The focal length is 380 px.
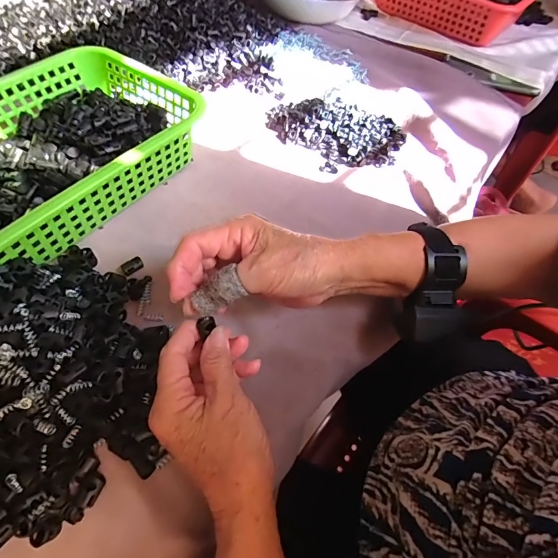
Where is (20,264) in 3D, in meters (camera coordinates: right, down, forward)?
(-0.218, -0.013, 0.332)

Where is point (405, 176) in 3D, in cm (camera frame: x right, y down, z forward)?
(16.3, -13.3, 47.3)

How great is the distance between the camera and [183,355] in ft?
0.879

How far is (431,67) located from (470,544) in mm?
655

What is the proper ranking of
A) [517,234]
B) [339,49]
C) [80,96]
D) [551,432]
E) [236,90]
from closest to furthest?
[551,432]
[517,234]
[80,96]
[236,90]
[339,49]

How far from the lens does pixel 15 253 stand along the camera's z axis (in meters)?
0.333

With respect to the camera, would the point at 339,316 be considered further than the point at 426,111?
No

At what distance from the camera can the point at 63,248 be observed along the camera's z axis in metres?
0.378

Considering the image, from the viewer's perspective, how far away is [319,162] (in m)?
0.483

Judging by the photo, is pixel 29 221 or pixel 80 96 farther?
pixel 80 96

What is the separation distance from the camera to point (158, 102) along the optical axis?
456mm

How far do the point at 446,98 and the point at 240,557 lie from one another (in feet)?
2.135

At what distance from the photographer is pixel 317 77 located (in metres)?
0.597

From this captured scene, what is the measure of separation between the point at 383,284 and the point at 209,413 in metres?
0.168

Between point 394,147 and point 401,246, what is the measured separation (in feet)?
0.840

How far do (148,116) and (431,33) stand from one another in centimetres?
61.3

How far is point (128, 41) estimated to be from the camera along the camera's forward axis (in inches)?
23.35

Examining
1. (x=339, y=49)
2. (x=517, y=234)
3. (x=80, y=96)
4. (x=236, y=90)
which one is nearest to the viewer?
(x=517, y=234)

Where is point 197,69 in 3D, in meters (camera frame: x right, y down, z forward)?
(-0.126, -0.328, 0.584)

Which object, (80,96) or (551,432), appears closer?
(551,432)

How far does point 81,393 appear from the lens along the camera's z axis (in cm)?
28.4

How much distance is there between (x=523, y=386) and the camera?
0.320m

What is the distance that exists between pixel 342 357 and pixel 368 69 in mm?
521
